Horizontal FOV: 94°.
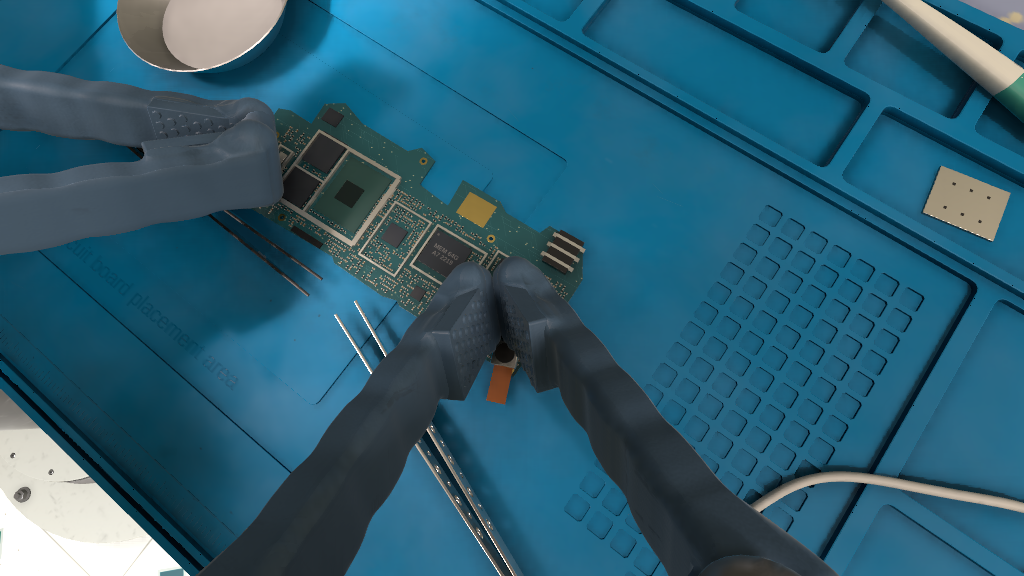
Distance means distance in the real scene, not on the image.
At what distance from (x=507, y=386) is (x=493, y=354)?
0.043ft

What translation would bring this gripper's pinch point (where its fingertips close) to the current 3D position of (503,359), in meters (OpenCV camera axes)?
(0.002, 0.023, 0.000)

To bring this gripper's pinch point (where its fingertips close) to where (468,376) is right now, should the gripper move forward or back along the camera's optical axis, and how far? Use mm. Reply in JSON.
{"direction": "back", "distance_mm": 28}

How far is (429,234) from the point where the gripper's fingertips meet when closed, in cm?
4.3

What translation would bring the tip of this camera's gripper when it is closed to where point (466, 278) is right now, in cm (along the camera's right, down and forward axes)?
(-0.9, -0.7, -1.9)

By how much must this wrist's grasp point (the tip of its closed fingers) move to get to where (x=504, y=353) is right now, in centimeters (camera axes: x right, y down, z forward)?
(0.3, 2.0, 0.0)

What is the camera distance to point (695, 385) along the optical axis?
0.178 metres

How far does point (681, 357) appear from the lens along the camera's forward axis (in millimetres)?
181

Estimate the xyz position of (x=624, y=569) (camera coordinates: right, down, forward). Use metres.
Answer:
(0.039, 0.096, 0.166)

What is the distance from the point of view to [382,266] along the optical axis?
0.195 meters

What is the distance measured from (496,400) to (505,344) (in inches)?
0.83

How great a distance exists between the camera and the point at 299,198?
0.667ft

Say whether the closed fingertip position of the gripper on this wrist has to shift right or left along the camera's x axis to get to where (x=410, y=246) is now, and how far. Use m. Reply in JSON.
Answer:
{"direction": "left", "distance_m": 0.036}

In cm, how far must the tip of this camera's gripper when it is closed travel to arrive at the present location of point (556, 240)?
3.4

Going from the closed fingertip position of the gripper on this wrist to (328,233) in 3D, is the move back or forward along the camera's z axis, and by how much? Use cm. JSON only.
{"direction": "forward", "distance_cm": 2.3}

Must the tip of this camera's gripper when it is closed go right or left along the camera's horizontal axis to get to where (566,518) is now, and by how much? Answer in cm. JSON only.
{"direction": "right", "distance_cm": 2.5}

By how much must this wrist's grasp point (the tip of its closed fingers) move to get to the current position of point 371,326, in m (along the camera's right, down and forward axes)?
(-0.048, 0.011, 0.008)

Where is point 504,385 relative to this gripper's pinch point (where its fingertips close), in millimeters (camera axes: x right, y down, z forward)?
(3, 33, 3)

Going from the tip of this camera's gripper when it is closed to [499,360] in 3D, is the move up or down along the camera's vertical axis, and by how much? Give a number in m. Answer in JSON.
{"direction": "down", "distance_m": 0.023}
